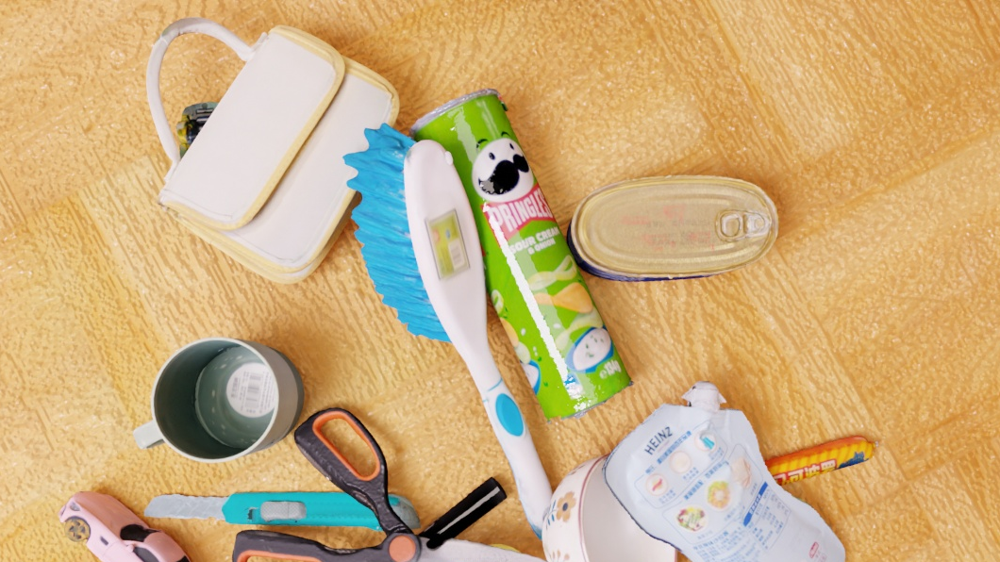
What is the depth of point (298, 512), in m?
0.65
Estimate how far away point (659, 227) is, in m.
0.62
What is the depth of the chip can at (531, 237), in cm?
62.4
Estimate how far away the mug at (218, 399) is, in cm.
61.0
